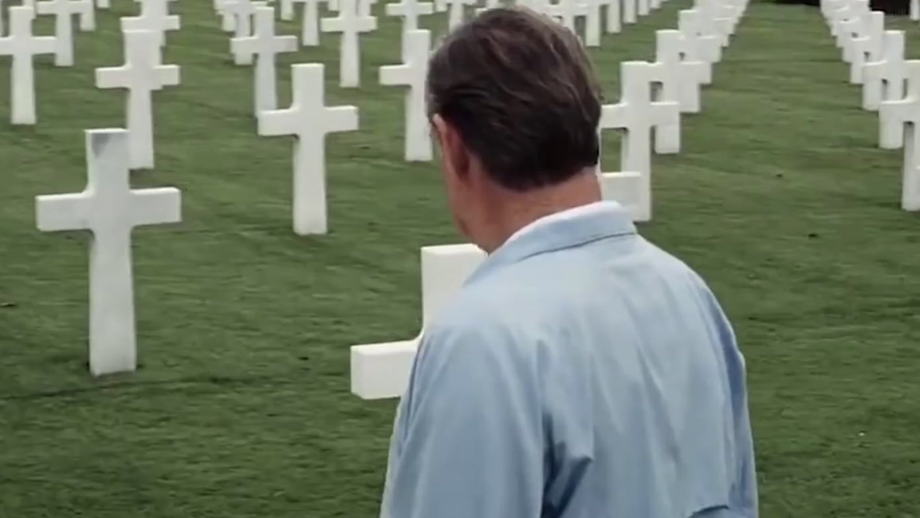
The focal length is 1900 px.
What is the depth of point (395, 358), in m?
3.46
